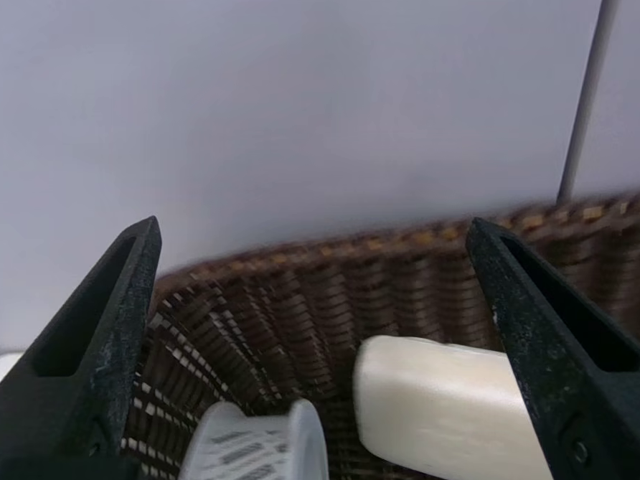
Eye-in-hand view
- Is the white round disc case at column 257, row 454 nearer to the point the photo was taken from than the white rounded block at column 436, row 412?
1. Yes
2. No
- 1
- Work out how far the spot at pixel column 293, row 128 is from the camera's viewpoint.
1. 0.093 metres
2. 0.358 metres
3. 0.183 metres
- 3
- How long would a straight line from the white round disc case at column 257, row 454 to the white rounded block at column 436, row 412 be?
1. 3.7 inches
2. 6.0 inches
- 1
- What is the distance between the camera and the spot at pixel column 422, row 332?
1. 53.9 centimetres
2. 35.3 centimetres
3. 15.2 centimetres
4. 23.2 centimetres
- 4
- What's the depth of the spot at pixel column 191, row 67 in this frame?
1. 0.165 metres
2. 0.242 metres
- 1
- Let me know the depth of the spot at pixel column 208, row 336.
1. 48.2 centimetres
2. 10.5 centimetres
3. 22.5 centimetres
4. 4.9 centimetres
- 3
